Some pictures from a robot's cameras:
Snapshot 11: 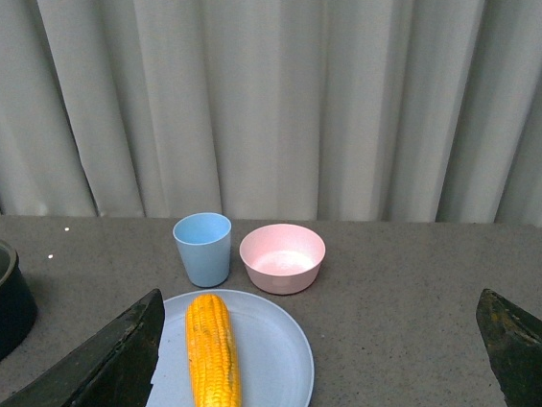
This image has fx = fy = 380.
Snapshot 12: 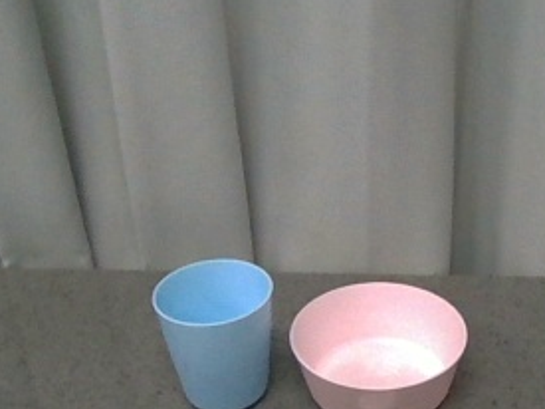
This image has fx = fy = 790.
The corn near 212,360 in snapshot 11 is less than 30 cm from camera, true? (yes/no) No
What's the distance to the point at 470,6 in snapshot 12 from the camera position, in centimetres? 59.7 cm
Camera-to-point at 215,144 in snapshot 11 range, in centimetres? 63.7 cm
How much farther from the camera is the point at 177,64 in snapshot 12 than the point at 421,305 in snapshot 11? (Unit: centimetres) 11.8 cm
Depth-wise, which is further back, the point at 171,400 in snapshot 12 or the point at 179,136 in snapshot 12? The point at 179,136 in snapshot 12
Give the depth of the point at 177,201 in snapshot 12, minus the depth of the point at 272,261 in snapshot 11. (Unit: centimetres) 9.5 cm
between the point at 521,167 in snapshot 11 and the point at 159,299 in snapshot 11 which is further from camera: The point at 521,167 in snapshot 11
